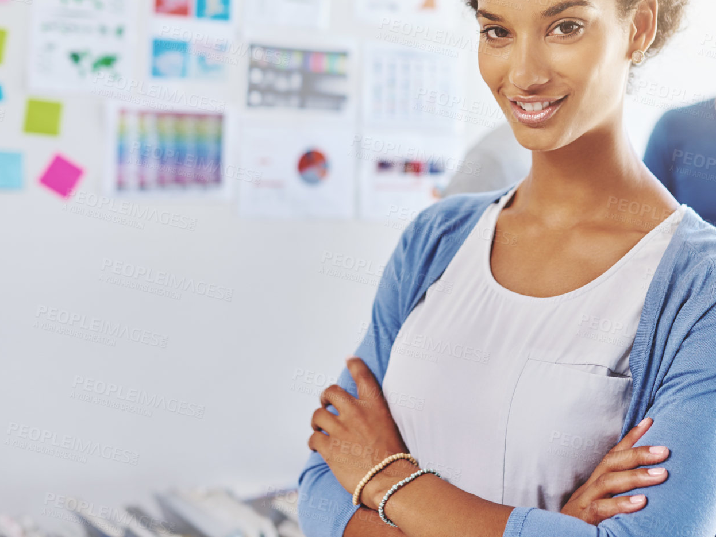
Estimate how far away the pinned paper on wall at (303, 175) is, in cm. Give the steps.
Edges: (238, 170), (354, 170)
Real size ~ 34.6 cm
Size in pixels = 354 - 238 = 116 px
Focal length ~ 780 px
Depth = focal length * real size / size in pixels = 780 * 34.6 / 116 = 232.7 cm
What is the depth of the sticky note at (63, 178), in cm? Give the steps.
Edges: (46, 167), (76, 186)
Real size ~ 9.4 cm
Size in pixels = sqrt((76 - 46)**2 + (186 - 167)**2) = 36 px
Depth = focal length * real size / size in pixels = 780 * 9.4 / 36 = 203.7 cm
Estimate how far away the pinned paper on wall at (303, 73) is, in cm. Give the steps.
Edges: (247, 75), (347, 80)
Real size ~ 29.8 cm
Size in pixels = sqrt((347 - 247)**2 + (80 - 75)**2) = 100 px
Depth = focal length * real size / size in pixels = 780 * 29.8 / 100 = 232.4 cm
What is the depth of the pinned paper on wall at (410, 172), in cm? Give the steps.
Edges: (360, 155), (461, 155)
Real size ~ 32.1 cm
Size in pixels = 461 - 360 = 101 px
Depth = focal length * real size / size in pixels = 780 * 32.1 / 101 = 247.9 cm
